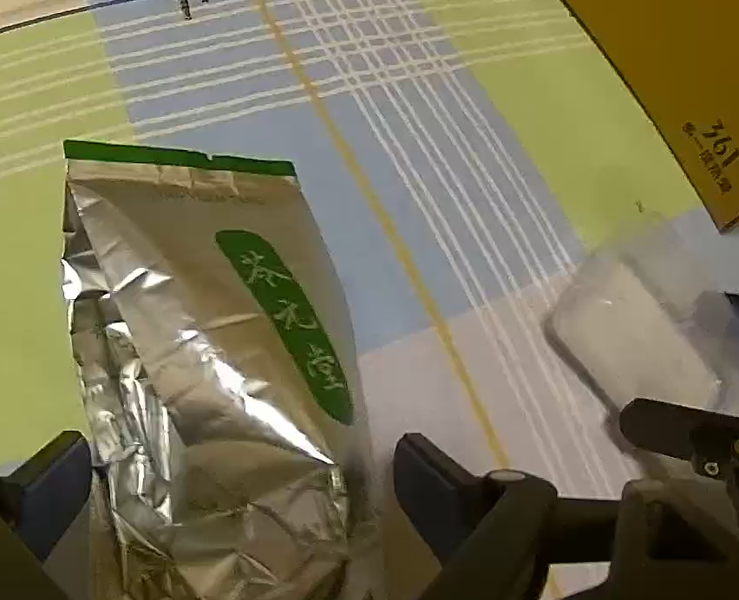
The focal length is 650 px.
Comparing pixel (649,249) with pixel (190,333), the object at greater depth is pixel (649,249).
Comparing pixel (666,523) with pixel (232,88), the object at greater depth is pixel (232,88).
Comparing pixel (369,21) with pixel (200,361), the object at greater depth is pixel (369,21).
From pixel (190,333) to pixel (649,249) it is 21 centimetres.
Relative to the camera, pixel (580,276) sits at a depth of 25 centimetres.
The 3D distance between pixel (666,523) and pixel (200,361) comes to 9 centimetres.
Taking depth into account, pixel (232,88) and pixel (369,21) are 8 centimetres apart.
